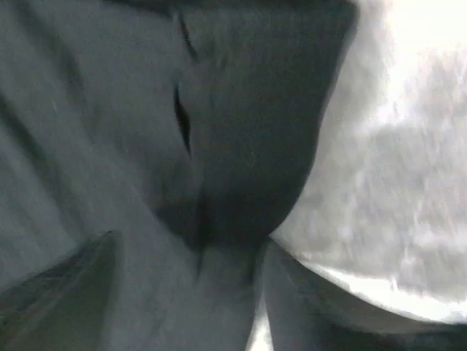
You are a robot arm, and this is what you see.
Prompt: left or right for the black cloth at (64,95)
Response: Left.

